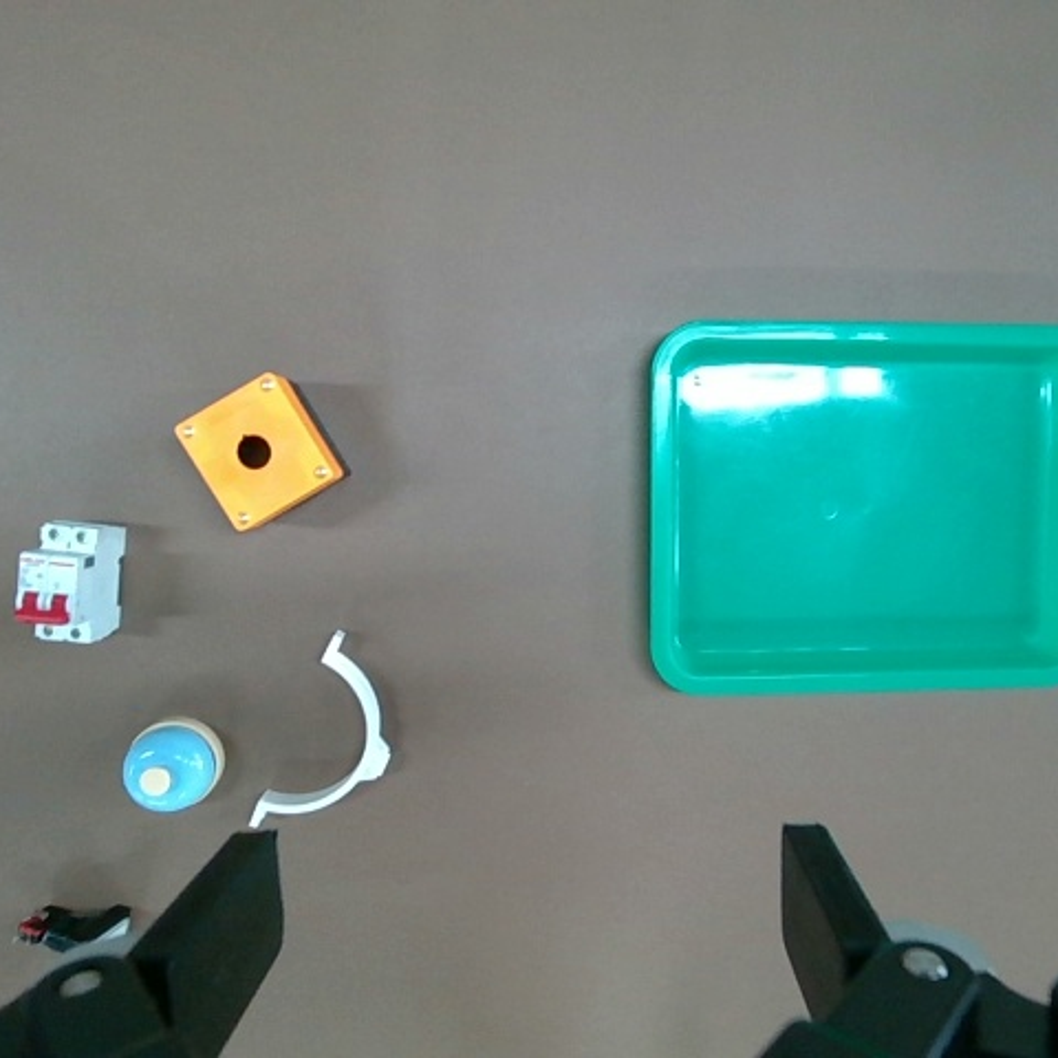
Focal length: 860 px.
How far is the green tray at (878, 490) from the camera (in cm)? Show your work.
Actual span ~ 26.1 cm
Edge pixels: (876, 688), (879, 324)
Span in pixels = sqrt((879 - 876)**2 + (688 - 324)**2) = 364 px
Depth = focal length * actual span / span in pixels = 860 * 26.1 / 364 = 61.7 cm
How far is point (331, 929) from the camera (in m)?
0.635
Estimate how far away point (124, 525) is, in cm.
60.0
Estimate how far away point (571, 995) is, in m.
0.653
